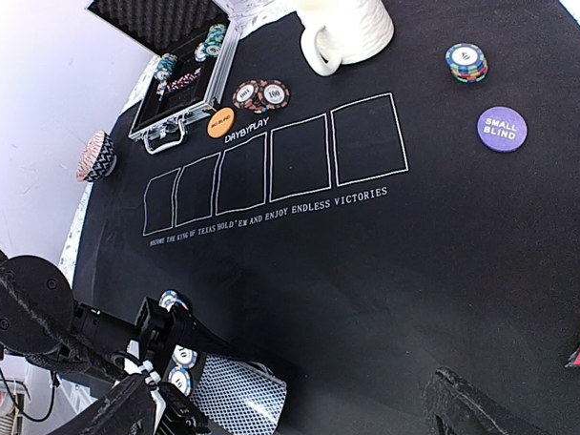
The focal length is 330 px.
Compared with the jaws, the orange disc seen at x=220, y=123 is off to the left.
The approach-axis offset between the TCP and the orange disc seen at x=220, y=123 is 0.395 metres.
